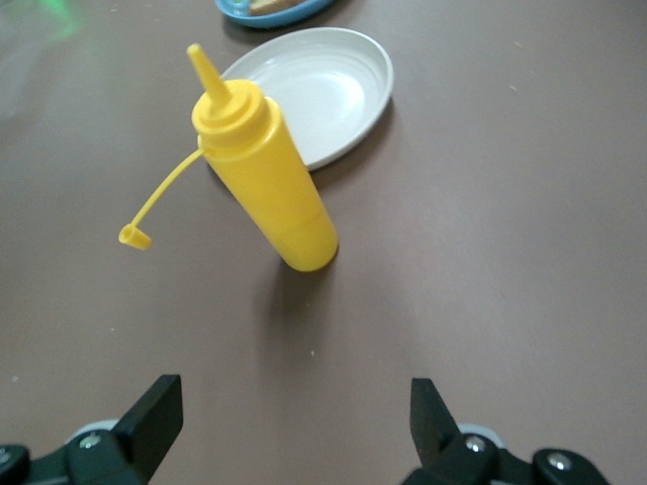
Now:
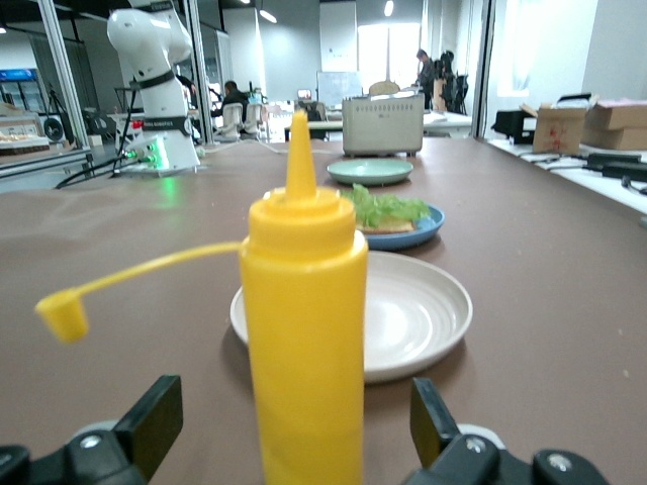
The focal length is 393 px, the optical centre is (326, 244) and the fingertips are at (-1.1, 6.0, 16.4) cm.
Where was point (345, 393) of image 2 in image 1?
[304, 199]
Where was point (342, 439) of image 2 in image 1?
[313, 220]
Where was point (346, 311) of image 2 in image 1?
[286, 161]
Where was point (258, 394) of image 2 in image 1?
[256, 221]
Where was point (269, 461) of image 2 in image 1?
[277, 245]
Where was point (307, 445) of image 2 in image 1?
[295, 231]
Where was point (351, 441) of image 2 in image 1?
[319, 218]
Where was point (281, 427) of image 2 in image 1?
[276, 230]
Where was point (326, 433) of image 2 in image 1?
[302, 222]
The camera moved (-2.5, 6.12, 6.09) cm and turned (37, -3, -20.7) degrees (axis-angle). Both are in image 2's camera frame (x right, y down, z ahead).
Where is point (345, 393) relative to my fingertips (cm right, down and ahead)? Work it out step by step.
In image 1: (304, 199)
Lens distortion: small
Corrected for the turn = (304, 199) rotated by (-37, 3, 20.7) degrees = (292, 466)
Shift in y = 466 - 393 = 73 px
Pixels from centre = 466 - 244 = 222 px
Depth = (focal length · move down - pixels from centre · move ahead) / shift = (393 · 6.12 - 222 · 6.09) / 73 = (2405.16 - 1351.98) / 73 = 1053.18 / 73 = 14.4 cm
Right of the camera = (x - centre x) · depth / focal length = (345 - 326) · 14.4 / 393 = 0.7 cm
Down from the camera = (y - centre y) · depth / focal length = (393 - 244) · 14.4 / 393 = 5.5 cm
Offset = (right, down, depth) - fingertips = (0.7, 5.5, 14.4) - (-1.1, 6.0, 16.4) = (1.8, -0.5, -2.0) cm
If I closed now, would that point be between the fingertips? yes
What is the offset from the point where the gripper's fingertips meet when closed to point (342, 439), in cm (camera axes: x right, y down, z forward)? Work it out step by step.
In image 1: (313, 220)
Lens distortion: small
Corrected for the turn = (313, 220) rotated by (-37, 3, 20.7) degrees = (292, 497)
Shift in y = 497 - 439 = 58 px
Pixels from centre = 497 - 244 = 253 px
Depth = (focal length · move down - pixels from centre · move ahead) / shift = (393 · 6.12 - 253 · 6.09) / 58 = (2405.16 - 1540.77) / 58 = 864.39 / 58 = 14.9 cm
Right of the camera = (x - centre x) · depth / focal length = (342 - 326) · 14.9 / 393 = 0.6 cm
Down from the camera = (y - centre y) · depth / focal length = (439 - 244) · 14.9 / 393 = 7.4 cm
Offset = (right, down, depth) - fingertips = (0.6, 7.4, 14.9) - (-1.1, 6.0, 16.4) = (1.7, 1.4, -1.5) cm
If I closed now, would that point be between the fingertips? maybe
